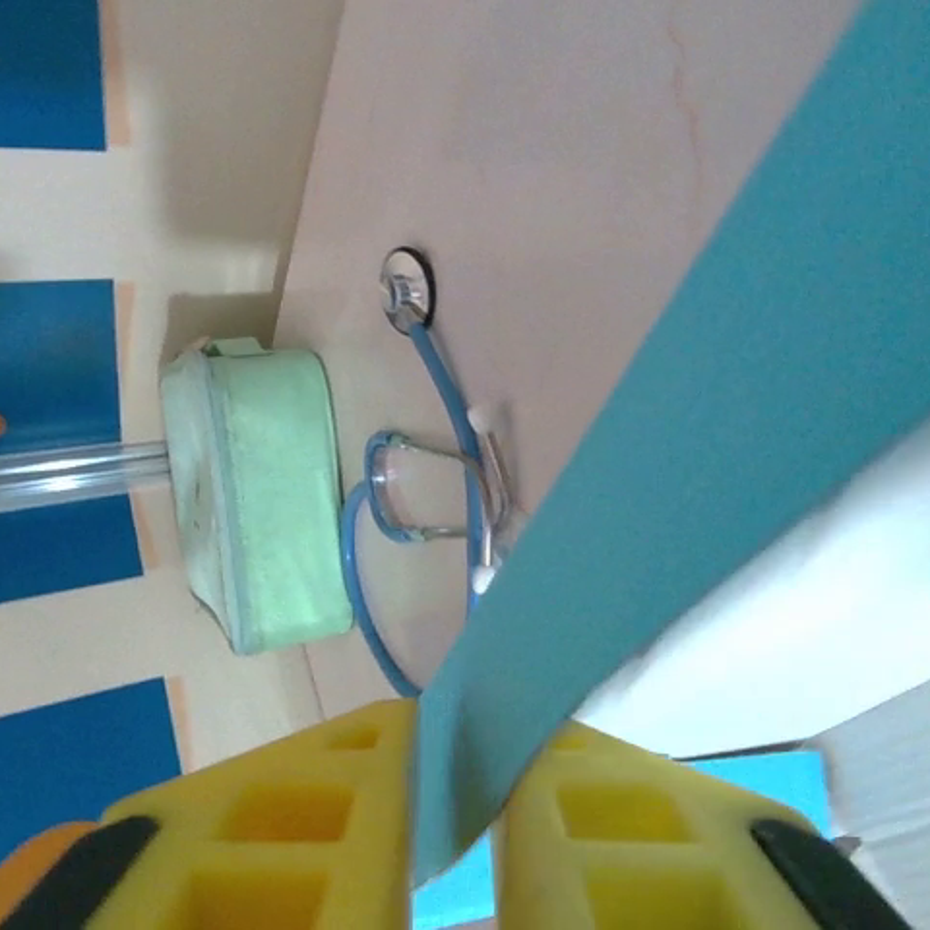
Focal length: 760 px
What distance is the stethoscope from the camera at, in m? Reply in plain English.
Measured from the camera, the stethoscope is 0.393 metres away.
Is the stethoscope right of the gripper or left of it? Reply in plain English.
With the gripper as reference, the stethoscope sits to the left.
